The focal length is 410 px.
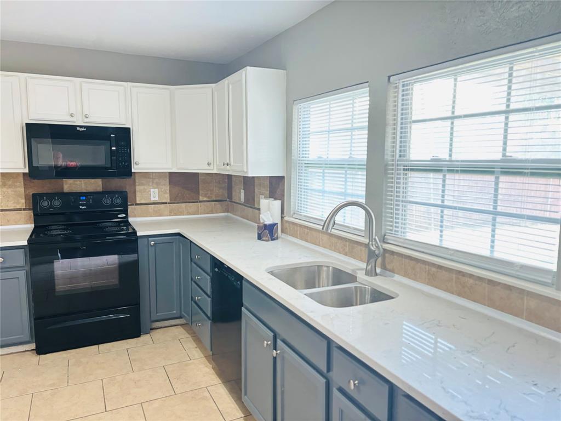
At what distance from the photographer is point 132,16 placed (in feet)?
8.96

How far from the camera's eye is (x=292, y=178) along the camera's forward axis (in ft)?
9.94

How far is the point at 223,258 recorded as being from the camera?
2504 mm

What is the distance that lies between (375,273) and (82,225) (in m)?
2.62

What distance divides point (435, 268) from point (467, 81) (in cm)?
81

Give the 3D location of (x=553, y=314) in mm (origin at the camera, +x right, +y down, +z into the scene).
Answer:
(931, 355, 1401)

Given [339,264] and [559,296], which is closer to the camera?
[559,296]

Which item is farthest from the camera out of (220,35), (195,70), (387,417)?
(195,70)

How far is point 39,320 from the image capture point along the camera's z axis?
121 inches

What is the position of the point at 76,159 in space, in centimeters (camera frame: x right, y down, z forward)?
(-165, -41, 331)

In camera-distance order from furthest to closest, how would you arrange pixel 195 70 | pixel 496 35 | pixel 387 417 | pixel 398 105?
pixel 195 70
pixel 398 105
pixel 496 35
pixel 387 417

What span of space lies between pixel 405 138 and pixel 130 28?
2181 millimetres

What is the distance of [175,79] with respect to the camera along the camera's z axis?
3.94 m

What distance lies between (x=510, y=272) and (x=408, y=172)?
2.23ft

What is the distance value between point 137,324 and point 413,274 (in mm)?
2375

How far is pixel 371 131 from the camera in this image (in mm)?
2203

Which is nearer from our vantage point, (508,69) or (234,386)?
(508,69)

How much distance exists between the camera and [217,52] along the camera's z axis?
12.1ft

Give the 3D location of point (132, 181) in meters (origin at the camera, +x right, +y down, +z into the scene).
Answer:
(-1.38, -0.27, 3.82)

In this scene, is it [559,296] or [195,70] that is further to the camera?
[195,70]

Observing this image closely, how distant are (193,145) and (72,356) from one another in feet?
6.40

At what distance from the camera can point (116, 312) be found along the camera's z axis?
130 inches

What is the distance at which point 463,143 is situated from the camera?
173cm
